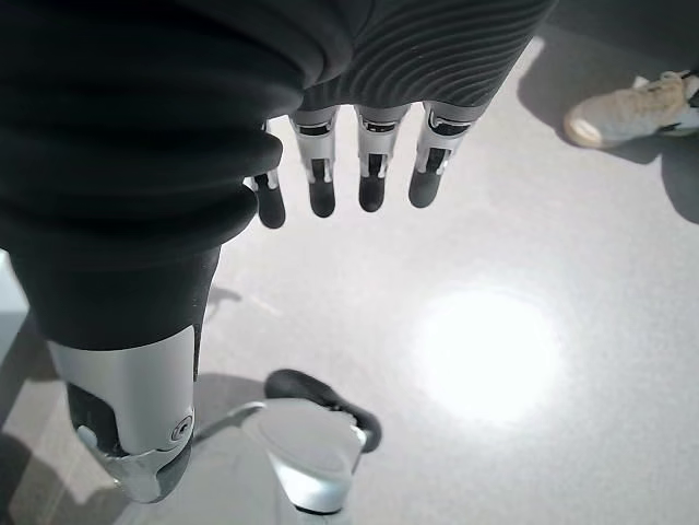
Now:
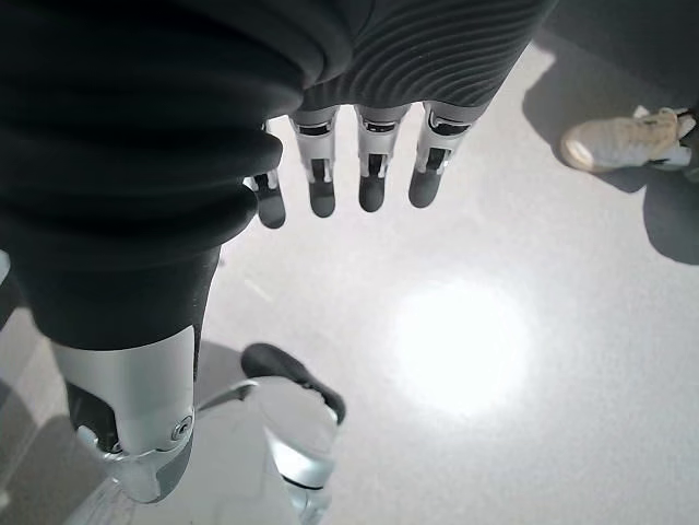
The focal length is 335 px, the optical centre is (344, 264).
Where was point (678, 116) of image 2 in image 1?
[682, 78]
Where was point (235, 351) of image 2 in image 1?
[257, 381]
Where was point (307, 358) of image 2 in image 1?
[333, 379]
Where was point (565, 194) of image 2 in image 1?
[577, 174]
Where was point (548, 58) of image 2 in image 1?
[537, 45]
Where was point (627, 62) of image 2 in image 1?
[617, 37]
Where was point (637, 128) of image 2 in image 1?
[641, 97]
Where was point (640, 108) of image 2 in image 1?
[639, 79]
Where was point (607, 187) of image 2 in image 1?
[620, 161]
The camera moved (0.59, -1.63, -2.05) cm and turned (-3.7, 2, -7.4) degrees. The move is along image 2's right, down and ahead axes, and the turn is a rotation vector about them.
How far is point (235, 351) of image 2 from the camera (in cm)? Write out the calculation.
Same point in image 1: (257, 381)
Lens distortion: small
Corrected for the turn = (257, 381) rotated by (3.7, -2, 7.4) degrees = (233, 346)
Shift in y = 346 - 351 = -5 px, too small to triangulate
Depth: about 58.4 cm
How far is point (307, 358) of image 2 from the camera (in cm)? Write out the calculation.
Same point in image 1: (333, 379)
Lens distortion: small
Corrected for the turn = (333, 379) rotated by (3.7, -2, 7.4) degrees = (309, 353)
Shift in y = 353 - 358 = -5 px, too small to triangulate
Depth: about 58.5 cm
